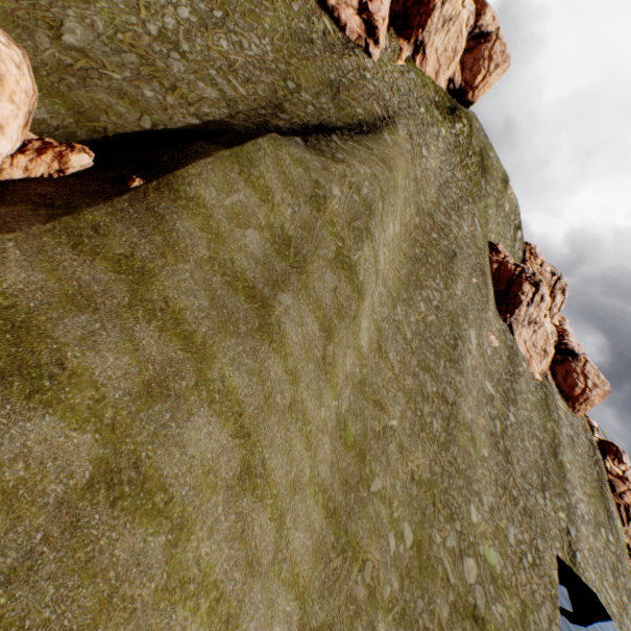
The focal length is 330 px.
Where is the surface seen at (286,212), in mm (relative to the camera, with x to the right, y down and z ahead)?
(-1352, -4743, 15299)

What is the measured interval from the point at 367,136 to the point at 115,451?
1074 inches

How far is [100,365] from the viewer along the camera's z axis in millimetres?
8251

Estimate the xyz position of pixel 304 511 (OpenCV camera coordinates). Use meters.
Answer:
(-0.46, 7.73, 13.17)

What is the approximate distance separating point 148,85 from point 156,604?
76.7 ft

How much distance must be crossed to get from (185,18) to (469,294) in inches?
1298

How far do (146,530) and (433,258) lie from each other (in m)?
30.2

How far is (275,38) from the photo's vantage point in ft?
95.1

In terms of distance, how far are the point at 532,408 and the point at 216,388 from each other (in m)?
36.8

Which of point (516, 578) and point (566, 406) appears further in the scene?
point (566, 406)

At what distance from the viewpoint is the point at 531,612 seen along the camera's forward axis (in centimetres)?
2170

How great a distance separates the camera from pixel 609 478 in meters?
41.2

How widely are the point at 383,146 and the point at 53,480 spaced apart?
28220 mm

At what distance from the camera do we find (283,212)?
15.2 meters

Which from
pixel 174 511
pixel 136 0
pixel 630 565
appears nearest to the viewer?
pixel 174 511

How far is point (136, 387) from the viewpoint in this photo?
8.75 metres

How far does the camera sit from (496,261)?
43.8 metres

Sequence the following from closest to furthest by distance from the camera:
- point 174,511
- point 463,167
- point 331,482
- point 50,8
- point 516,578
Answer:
point 174,511
point 331,482
point 50,8
point 516,578
point 463,167

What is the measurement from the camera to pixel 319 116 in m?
26.0

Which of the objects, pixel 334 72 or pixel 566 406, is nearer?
pixel 334 72

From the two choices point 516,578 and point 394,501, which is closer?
point 394,501

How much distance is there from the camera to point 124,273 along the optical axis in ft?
32.3

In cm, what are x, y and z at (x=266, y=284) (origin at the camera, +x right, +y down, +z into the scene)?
(-199, -127, 1348)
